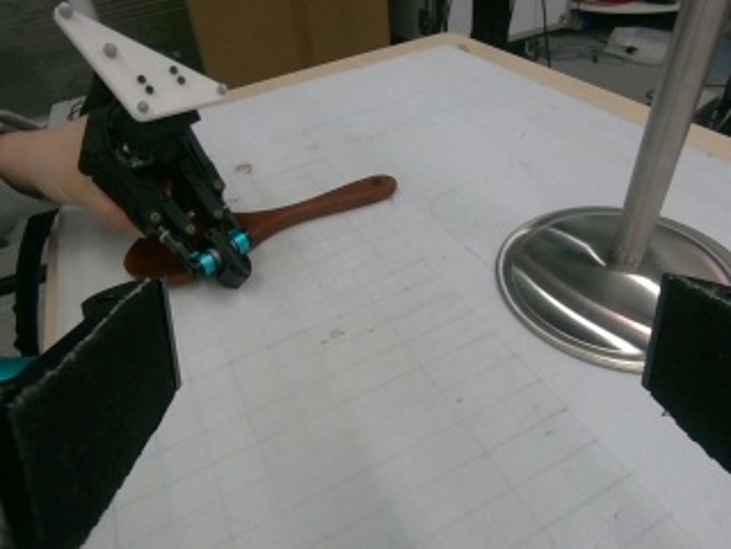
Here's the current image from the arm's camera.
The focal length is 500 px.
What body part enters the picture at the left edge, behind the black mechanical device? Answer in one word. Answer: Arm
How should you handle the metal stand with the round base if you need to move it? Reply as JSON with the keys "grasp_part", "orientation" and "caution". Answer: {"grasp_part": "upright pole", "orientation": "keep the pole vertical", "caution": "grip firmly because smooth metal can slip, and set the base down flat"}
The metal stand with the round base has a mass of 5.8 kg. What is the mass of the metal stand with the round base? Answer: 5.8 kg
Answer this for the image: the point at (284,325) closer to the camera than the spoon at (323,207)? Return JSON. Answer: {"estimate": true}
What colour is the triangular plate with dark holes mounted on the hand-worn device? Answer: The triangular plate is white.
